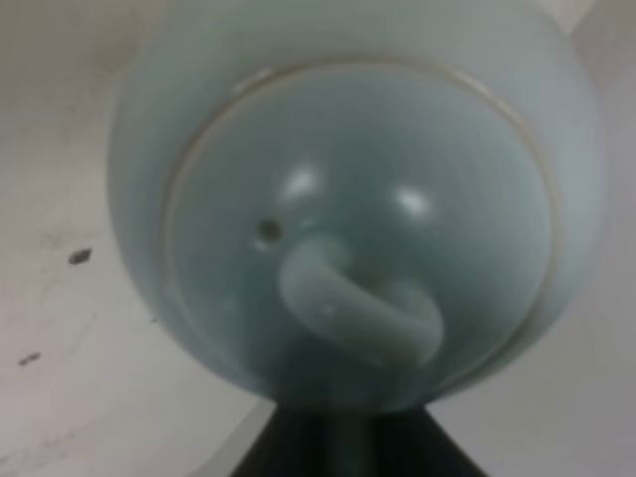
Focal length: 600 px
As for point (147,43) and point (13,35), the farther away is point (147,43).
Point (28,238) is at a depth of 22.1 centimetres.
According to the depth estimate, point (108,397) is 38.8 centimetres from the camera.
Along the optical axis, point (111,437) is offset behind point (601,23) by 9.7 centimetres.
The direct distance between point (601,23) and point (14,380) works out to 37.7 centimetres.
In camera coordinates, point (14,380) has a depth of 29.7 centimetres.
